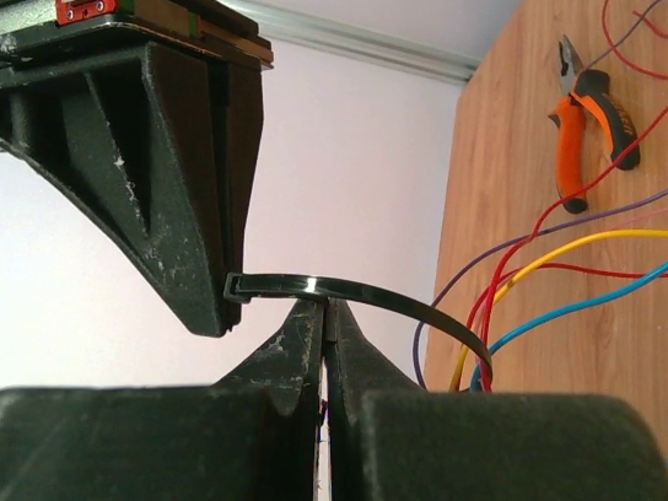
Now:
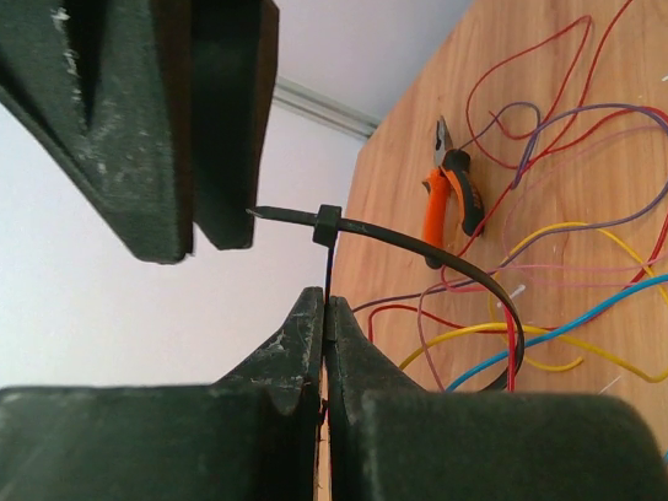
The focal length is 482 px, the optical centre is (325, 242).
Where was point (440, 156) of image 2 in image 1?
[569, 82]
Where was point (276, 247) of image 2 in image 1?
[380, 210]
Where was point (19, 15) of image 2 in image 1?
moved
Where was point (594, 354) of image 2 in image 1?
out of view
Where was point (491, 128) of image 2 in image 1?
[635, 34]
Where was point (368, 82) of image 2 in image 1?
[463, 19]
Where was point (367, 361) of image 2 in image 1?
on the gripper
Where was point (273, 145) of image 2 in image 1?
[365, 104]
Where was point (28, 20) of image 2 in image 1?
moved
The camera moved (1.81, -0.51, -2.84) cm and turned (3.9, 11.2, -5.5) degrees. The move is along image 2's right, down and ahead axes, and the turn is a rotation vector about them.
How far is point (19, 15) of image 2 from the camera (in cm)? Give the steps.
Match in image 1: it moved, so can't triangulate
Depth ≈ 8.1 cm
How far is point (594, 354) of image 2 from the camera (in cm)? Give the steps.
Match in image 1: out of view, so can't triangulate
Depth ≈ 21.9 cm
